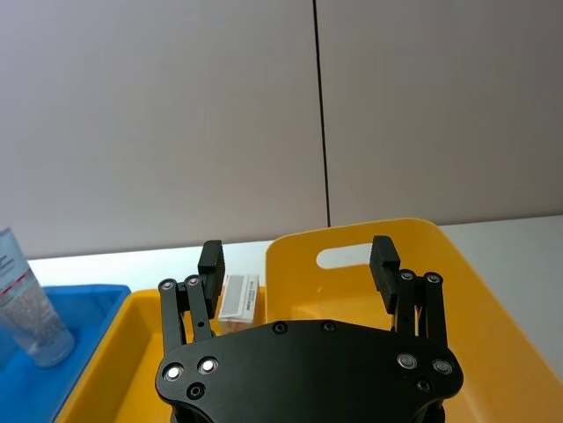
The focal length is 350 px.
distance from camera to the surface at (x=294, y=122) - 50.0 cm
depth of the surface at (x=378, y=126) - 50.2 cm
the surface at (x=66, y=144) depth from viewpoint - 51.8 cm
